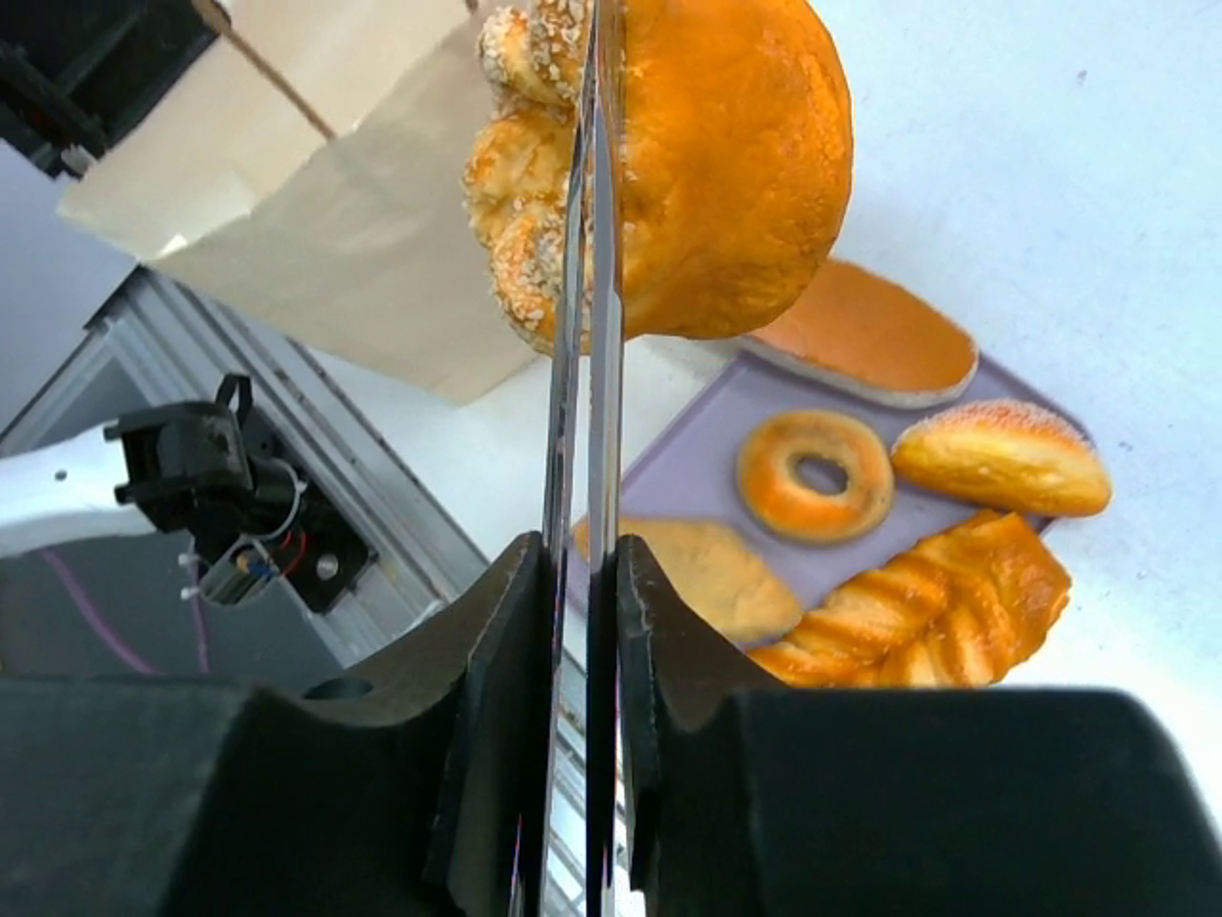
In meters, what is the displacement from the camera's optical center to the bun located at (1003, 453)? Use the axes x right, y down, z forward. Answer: 0.216, -0.009, 0.410
